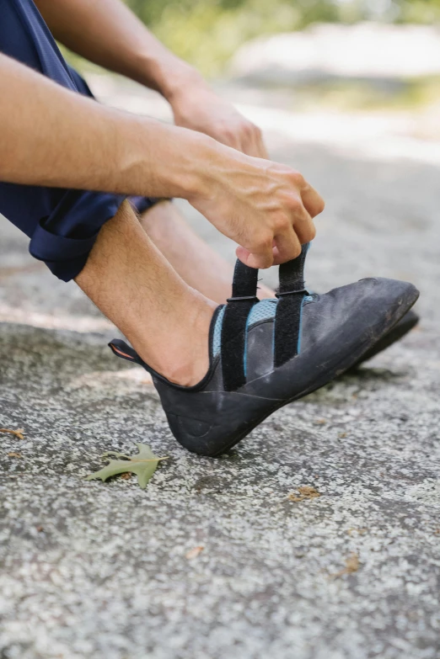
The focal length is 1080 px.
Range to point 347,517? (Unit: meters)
0.947 meters
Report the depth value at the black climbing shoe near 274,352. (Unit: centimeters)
98.0 centimeters
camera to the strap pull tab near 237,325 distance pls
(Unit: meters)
0.992 meters
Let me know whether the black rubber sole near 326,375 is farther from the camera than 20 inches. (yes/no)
yes
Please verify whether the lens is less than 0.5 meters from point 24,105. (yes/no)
no
